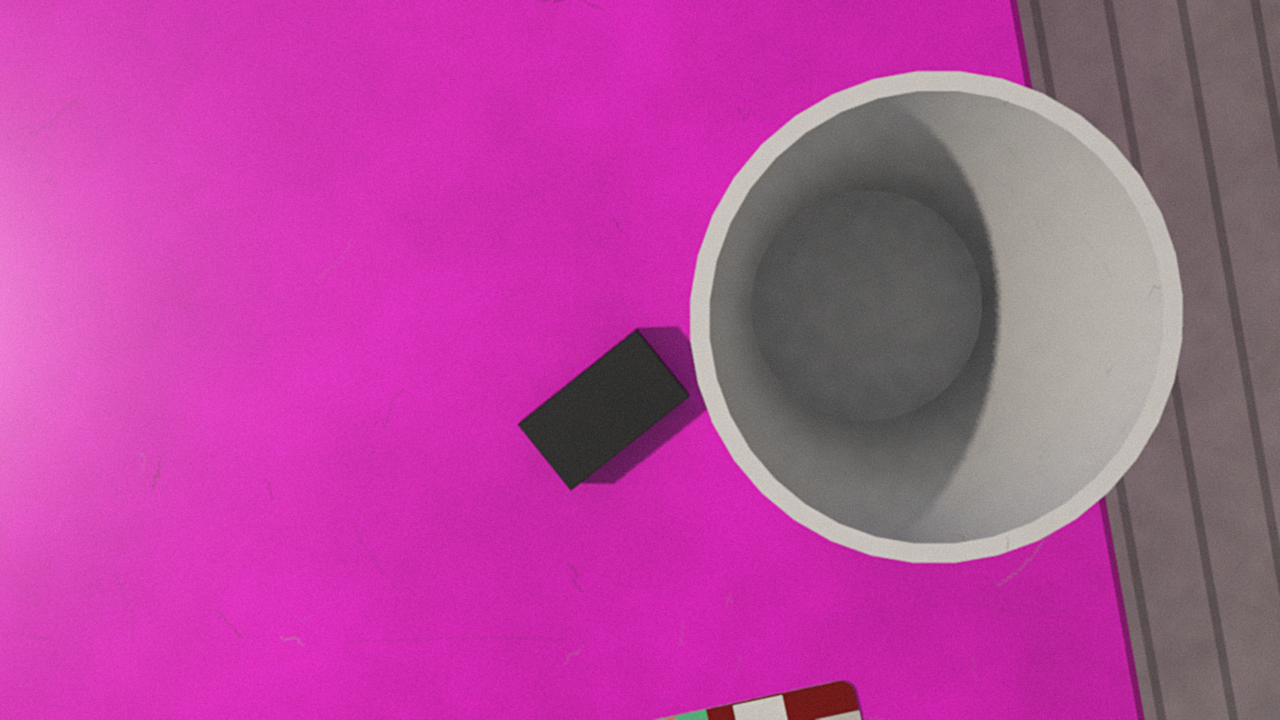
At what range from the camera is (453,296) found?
1.146ft

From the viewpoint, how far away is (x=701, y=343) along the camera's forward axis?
0.854ft

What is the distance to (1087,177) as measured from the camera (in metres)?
0.267

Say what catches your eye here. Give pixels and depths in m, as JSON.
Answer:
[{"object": "block", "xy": [603, 409], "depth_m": 0.338}]

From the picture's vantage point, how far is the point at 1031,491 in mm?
273

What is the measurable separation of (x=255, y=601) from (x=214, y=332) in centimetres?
5.8

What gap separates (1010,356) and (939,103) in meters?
0.074

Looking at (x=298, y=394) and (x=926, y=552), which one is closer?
(x=926, y=552)

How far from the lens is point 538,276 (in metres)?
0.349

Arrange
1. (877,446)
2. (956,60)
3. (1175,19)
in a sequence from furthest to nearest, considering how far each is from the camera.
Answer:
(1175,19) → (956,60) → (877,446)

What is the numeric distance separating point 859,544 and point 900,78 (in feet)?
0.240

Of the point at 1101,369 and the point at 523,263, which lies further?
the point at 523,263

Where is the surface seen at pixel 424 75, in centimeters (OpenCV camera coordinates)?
(-4.5, -5.9, 34.7)

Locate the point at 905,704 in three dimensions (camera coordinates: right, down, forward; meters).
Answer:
(0.056, 0.073, 0.353)

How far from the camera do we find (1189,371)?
995 millimetres

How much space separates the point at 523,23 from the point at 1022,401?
12.9cm

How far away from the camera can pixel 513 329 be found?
1.147 feet

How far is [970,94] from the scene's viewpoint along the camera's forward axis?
25.8 cm
